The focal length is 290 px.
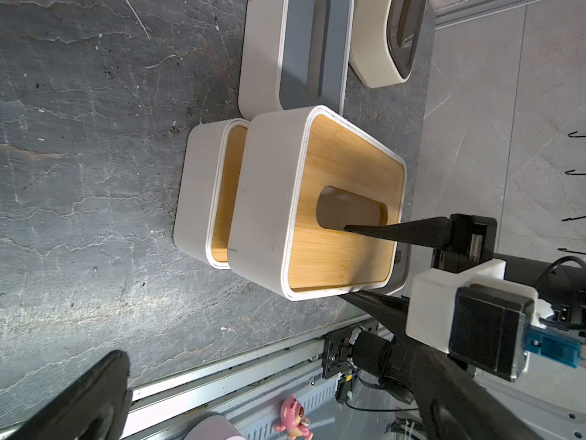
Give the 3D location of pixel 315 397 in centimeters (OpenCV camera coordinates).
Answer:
(3.4, 27.1, 50.2)

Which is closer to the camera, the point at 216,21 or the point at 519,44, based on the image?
the point at 216,21

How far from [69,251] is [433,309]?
0.244 metres

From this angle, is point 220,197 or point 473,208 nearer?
point 220,197

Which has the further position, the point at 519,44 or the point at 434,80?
the point at 434,80

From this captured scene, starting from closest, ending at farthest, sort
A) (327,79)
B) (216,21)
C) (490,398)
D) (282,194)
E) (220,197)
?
(490,398)
(282,194)
(220,197)
(216,21)
(327,79)

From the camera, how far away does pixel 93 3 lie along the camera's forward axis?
19.9cm

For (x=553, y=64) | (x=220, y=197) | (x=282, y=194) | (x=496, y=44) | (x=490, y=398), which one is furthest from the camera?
(x=496, y=44)

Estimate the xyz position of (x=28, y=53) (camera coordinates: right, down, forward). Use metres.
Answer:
(-0.176, -0.104, 0.175)

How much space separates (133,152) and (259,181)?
0.392ft

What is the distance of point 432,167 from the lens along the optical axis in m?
0.816

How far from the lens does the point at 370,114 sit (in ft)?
1.764

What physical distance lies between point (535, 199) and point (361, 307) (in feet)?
2.159

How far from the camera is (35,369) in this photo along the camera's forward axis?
205 mm

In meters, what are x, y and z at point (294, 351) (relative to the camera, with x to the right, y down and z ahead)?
(0.001, 0.182, 0.449)

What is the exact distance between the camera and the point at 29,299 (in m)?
0.196

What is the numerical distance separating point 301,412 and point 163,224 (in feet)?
1.040

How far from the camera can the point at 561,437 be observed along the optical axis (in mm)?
372

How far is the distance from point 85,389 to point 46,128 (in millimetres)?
194

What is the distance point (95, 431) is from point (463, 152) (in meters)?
0.878

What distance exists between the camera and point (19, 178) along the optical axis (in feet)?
0.597

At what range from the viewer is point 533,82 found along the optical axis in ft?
2.305

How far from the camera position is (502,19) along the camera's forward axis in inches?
29.27
